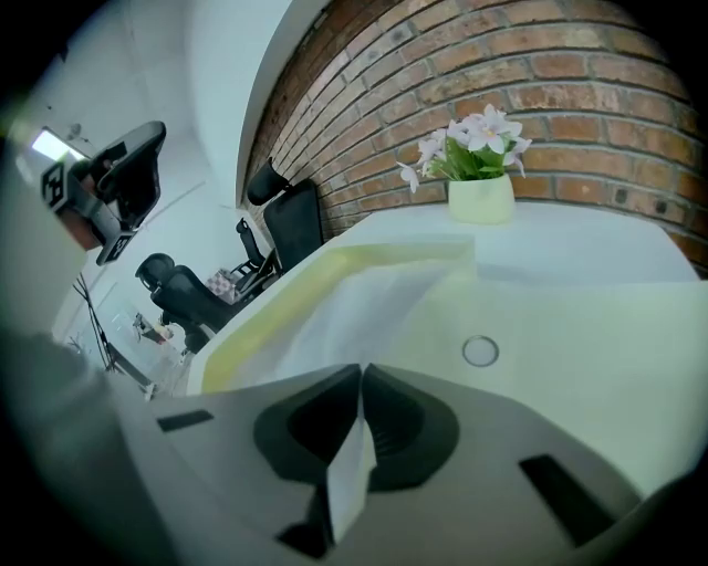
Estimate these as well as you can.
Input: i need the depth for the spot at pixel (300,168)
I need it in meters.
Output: 0.741 m
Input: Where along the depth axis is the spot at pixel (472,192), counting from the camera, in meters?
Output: 0.231 m
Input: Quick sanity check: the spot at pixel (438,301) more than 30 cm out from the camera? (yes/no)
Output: no
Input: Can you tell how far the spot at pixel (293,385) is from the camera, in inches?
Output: 2.8 in
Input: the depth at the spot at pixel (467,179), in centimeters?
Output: 25.0 cm
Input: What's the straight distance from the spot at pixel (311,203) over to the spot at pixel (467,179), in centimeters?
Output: 69.1 cm
